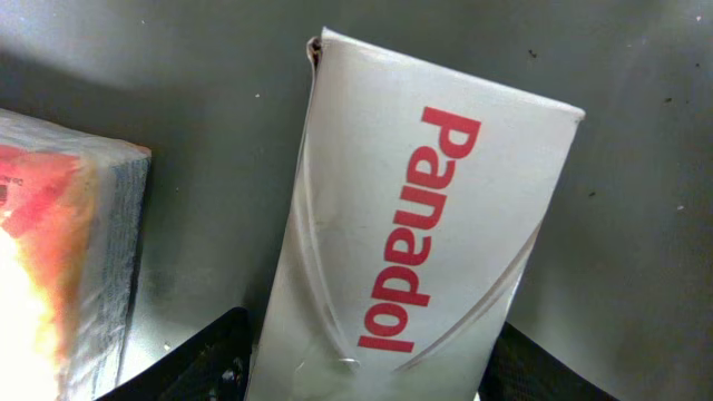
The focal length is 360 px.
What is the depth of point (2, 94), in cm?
7.3
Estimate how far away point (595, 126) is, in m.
0.087
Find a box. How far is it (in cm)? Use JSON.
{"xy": [437, 146], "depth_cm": 6.5}
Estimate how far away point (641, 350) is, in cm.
10.3
